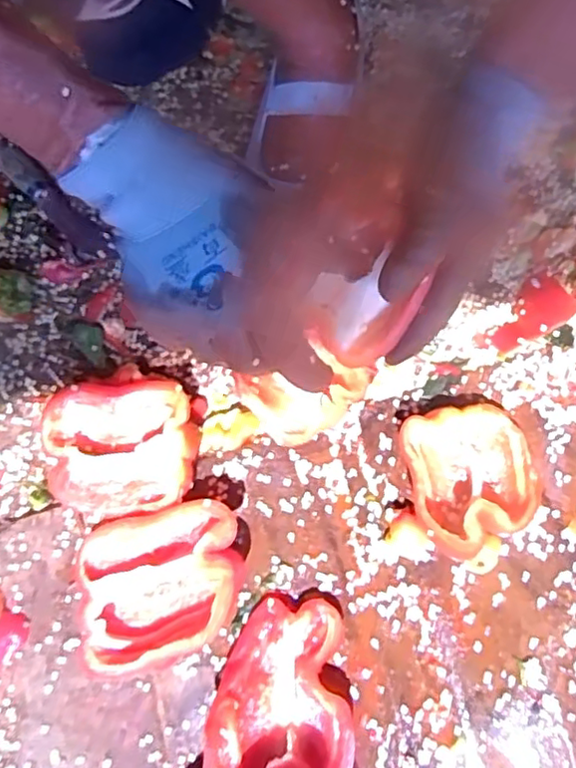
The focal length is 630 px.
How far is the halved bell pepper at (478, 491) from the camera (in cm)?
42.4
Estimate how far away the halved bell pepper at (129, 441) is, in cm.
45.1
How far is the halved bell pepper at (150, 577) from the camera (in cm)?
41.1
